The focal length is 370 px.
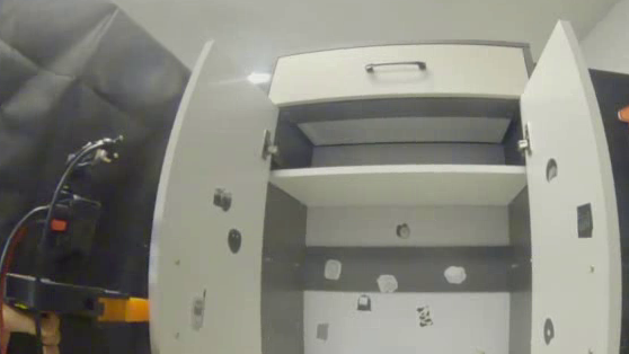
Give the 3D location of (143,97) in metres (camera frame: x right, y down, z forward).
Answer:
(-0.583, -0.325, 1.091)

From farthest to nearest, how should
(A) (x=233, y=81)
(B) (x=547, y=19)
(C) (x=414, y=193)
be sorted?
(B) (x=547, y=19) > (C) (x=414, y=193) > (A) (x=233, y=81)

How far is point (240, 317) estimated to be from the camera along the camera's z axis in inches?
20.92

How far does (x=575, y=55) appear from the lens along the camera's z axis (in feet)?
1.080

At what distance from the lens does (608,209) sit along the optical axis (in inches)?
9.99

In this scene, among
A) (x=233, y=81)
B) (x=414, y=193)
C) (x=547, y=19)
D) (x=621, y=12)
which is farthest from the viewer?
(x=547, y=19)

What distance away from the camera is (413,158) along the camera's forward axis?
35.75 inches

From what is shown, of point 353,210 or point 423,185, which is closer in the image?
point 423,185

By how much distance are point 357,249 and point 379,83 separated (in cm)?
46.5

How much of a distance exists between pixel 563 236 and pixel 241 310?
494 millimetres

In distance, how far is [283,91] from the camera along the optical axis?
754mm

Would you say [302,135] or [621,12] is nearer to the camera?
[302,135]

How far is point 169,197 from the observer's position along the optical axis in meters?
0.413

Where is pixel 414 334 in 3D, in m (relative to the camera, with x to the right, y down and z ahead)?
(0.234, 0.436, 0.780)

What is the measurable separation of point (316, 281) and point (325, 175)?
0.360 m

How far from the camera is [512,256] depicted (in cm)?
73.4

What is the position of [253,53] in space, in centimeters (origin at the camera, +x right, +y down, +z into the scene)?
(-56.1, -116.4, 282.6)

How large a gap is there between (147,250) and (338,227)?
0.567 metres

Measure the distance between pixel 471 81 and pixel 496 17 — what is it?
224.6cm

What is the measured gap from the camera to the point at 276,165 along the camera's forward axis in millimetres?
742

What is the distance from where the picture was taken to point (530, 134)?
53.4 cm

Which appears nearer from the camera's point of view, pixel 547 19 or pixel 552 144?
pixel 552 144

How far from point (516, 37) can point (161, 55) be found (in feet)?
8.459
